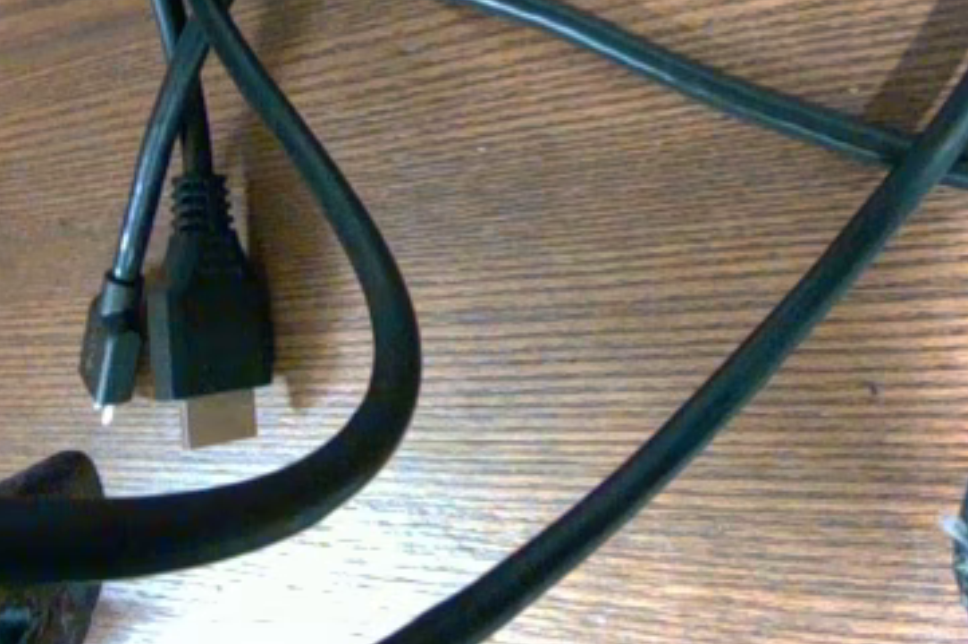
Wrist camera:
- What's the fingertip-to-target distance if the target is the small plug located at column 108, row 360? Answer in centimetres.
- ~12.1 cm
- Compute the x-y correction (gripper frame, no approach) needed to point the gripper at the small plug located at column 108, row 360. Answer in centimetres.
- left by 8.8 cm; down by 3.3 cm
